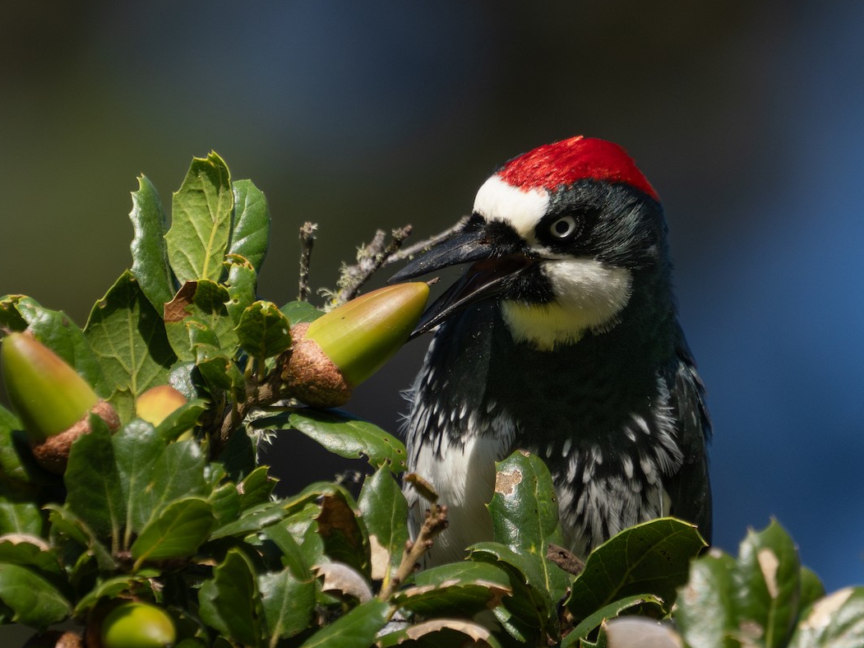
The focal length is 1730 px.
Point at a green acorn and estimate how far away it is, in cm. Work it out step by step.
Location: (351, 343)
Endpoints: (288, 391), (428, 284)
Size in pixels = √((428 − 288)² + (391 − 284)²) = 176 px
True size ≈ 3.0 cm
Distance from the camera = focal length × true size ÷ size in pixels = 1730 × 3.0 ÷ 176 = 29.5 cm
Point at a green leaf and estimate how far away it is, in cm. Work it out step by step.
Location: (342, 434)
Endpoints: (253, 421), (405, 454)
Size in pixels = √((405 − 253)² + (454 − 421)²) = 156 px
True size ≈ 2.7 cm
Distance from the camera = focal length × true size ÷ size in pixels = 1730 × 2.7 ÷ 156 = 29.9 cm
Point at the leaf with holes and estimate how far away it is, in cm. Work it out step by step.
Location: (636, 565)
Endpoints: (566, 602), (698, 534)
Size in pixels = √((698 − 566)² + (602 − 534)²) = 148 px
True size ≈ 2.6 cm
Distance from the camera = focal length × true size ÷ size in pixels = 1730 × 2.6 ÷ 148 = 30.4 cm
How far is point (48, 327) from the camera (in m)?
0.28
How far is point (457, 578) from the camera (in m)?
0.28
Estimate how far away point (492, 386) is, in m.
0.45
